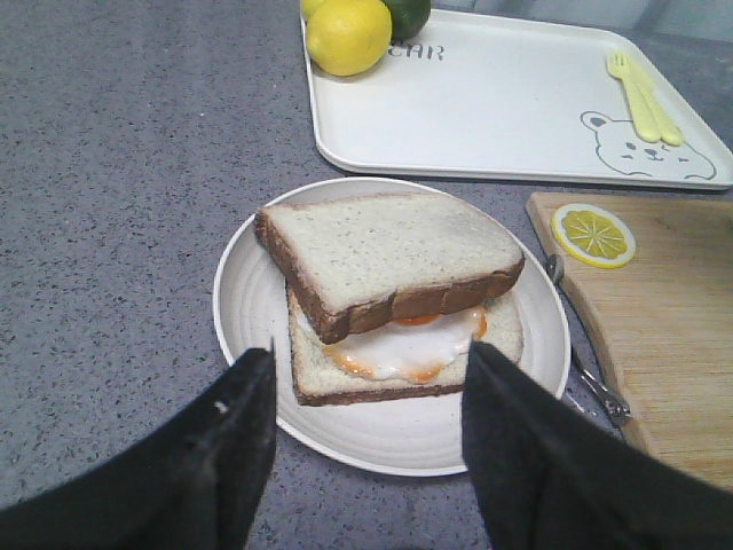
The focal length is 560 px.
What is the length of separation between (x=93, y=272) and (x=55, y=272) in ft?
0.06

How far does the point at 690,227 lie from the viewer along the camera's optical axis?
42.3 centimetres

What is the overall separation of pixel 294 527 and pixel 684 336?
0.26 m

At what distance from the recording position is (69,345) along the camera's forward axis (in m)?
0.29

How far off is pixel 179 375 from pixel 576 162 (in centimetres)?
36.1

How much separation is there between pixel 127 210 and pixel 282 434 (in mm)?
179

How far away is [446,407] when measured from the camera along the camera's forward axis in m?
0.30

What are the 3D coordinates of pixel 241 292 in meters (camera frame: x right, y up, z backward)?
(-0.071, -0.024, -0.317)

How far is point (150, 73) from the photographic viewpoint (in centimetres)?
46.1

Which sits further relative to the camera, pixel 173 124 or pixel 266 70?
pixel 266 70

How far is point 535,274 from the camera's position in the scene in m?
0.35

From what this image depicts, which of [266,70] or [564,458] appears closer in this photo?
[564,458]

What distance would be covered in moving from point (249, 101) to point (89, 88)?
0.12 m

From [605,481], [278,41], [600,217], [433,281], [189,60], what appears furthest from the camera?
[278,41]

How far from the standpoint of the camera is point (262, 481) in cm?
10.1

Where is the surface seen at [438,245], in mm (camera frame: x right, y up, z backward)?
(40, 2, -318)

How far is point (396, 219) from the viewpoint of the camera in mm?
339

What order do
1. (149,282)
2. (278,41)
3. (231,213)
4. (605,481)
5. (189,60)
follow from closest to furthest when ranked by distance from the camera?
(605,481)
(149,282)
(231,213)
(189,60)
(278,41)

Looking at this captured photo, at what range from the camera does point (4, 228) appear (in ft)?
1.09

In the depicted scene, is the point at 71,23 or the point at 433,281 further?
the point at 71,23

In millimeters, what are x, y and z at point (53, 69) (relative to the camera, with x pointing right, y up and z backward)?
(-245, 141, -442)

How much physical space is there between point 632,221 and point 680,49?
39.7cm

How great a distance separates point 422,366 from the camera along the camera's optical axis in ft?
0.97
